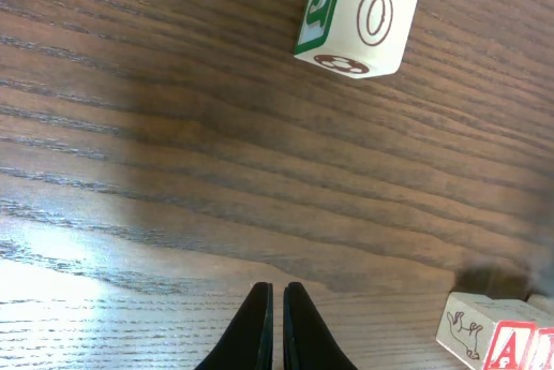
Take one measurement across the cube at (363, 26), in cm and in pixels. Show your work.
True span ~ 3.9 cm
Edge pixels: (306, 11), (406, 38)
Apparent span = sqrt((406 - 306)**2 + (38 - 11)**2) = 104 px
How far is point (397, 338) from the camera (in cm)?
18.6
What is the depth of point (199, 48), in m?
0.129
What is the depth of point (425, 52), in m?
0.163
